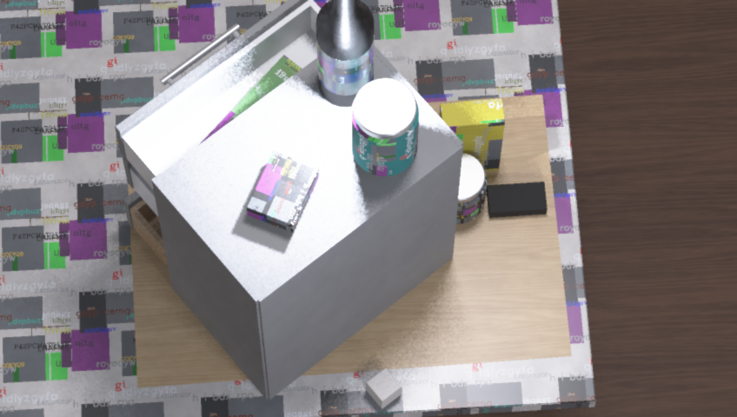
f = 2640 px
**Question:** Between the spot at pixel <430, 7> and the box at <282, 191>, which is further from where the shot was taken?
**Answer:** the spot at pixel <430, 7>

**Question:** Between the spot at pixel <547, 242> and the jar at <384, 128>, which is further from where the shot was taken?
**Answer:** the spot at pixel <547, 242>

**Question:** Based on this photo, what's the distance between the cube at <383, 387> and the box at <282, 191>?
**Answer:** 1.5 ft

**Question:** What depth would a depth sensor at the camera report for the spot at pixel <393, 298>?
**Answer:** 12.9 ft

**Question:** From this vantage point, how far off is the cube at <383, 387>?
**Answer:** 12.7 ft

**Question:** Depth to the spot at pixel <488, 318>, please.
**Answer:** 12.9 ft

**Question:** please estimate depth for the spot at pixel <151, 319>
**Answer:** 12.9 ft

